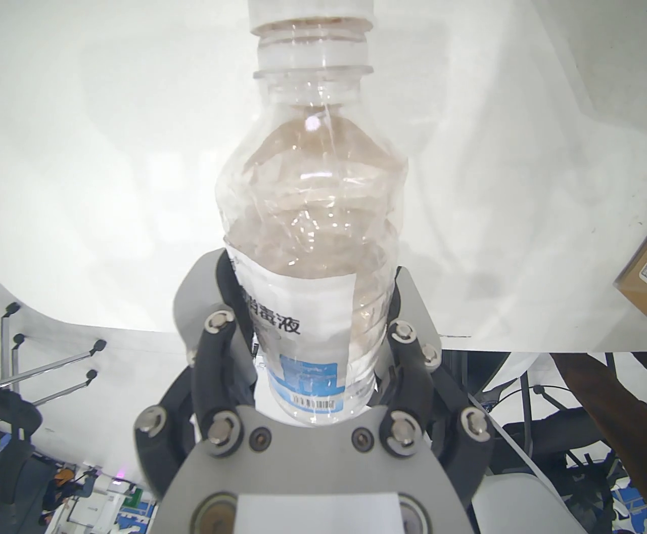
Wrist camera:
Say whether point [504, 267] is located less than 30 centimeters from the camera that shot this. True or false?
true
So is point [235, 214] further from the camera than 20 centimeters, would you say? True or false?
false
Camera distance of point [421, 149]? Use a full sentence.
The camera sees point [421, 149] at a depth of 10.1 centimeters.
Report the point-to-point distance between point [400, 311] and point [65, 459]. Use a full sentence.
In the real scene, point [400, 311] and point [65, 459] are separated by 459.3 centimeters, point to point.
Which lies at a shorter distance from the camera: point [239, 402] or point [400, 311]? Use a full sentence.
From the camera's viewpoint, the closer of point [239, 402] and point [400, 311] is point [239, 402].
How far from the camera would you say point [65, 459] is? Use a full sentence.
The distance from the camera to point [65, 459] comes out to 257.7 centimeters.
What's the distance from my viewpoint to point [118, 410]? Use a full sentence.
The z-distance from the camera to point [118, 410] is 178.2 centimeters.
